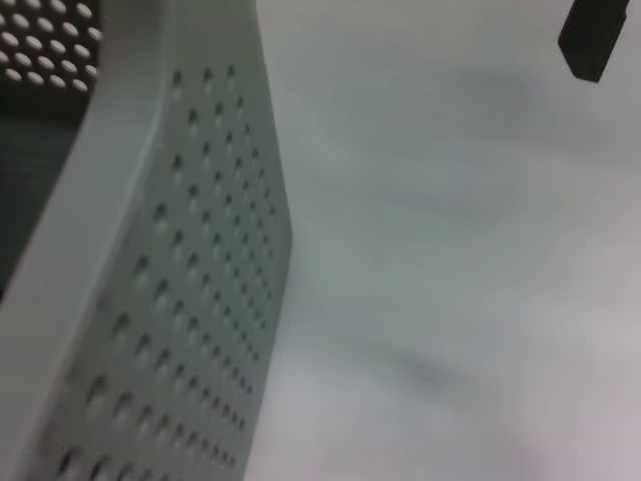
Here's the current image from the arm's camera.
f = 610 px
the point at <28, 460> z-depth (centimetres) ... 6.3
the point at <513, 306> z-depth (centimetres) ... 22.6
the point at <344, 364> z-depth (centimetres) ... 22.2
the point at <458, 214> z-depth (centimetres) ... 24.4
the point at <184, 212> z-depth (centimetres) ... 11.6
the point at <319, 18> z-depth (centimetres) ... 29.7
